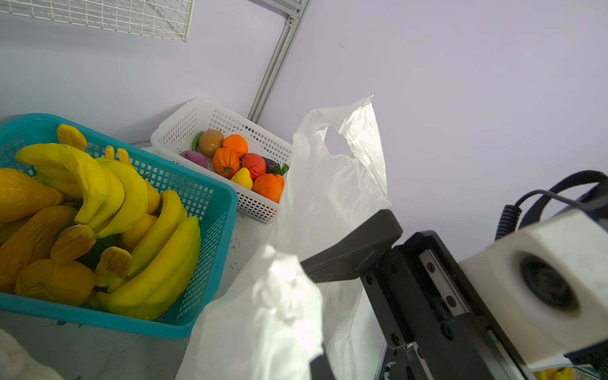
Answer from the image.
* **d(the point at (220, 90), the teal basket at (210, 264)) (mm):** 492
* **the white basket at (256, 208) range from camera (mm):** 549
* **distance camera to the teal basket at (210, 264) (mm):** 369
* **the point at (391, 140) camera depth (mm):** 649
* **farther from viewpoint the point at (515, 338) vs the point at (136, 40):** point at (136, 40)
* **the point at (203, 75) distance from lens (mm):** 578
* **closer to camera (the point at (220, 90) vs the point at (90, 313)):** point at (90, 313)
